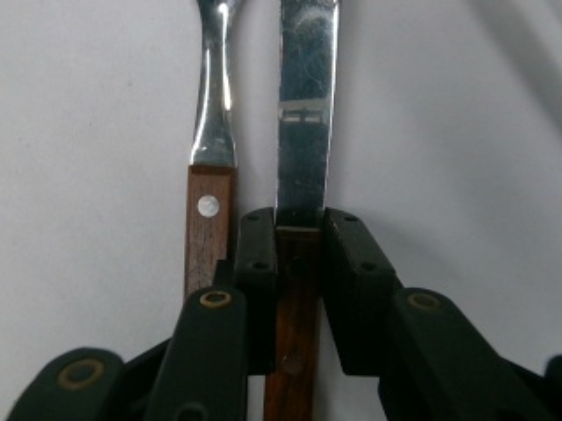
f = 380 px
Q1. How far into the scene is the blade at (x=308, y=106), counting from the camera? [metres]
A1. roughly 0.084 metres

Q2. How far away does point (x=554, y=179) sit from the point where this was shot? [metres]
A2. roughly 0.104 metres

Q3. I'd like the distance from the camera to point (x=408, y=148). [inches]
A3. roughly 4.1 inches

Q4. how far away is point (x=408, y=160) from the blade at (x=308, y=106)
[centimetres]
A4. roughly 3.6 centimetres

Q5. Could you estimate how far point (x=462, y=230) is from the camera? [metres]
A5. roughly 0.107 metres

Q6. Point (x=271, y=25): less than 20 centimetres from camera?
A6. yep

